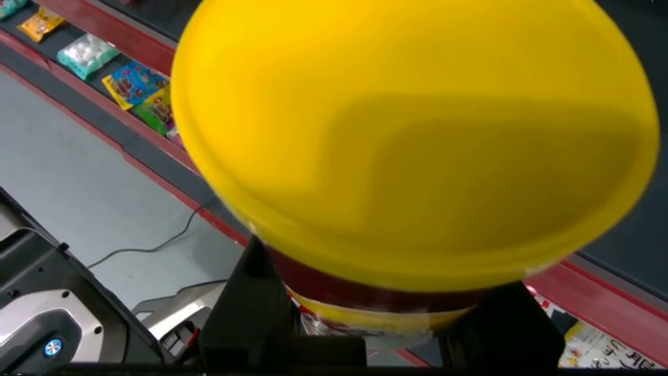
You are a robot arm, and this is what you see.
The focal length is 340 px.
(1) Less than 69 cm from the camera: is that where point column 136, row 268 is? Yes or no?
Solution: No.
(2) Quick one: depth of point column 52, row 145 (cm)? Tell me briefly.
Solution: From the lens, point column 52, row 145 is about 137.6 cm away.
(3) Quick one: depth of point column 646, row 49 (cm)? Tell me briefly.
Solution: Point column 646, row 49 lies at roughly 32.8 cm from the camera.
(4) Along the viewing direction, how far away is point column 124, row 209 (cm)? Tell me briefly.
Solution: The camera is separated from point column 124, row 209 by 126.2 cm.
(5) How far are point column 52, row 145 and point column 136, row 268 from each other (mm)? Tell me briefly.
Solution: Point column 136, row 268 lies at a distance from point column 52, row 145 of about 653 mm.
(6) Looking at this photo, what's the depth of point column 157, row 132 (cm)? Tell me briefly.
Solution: The distance from the camera to point column 157, row 132 is 81.3 cm.
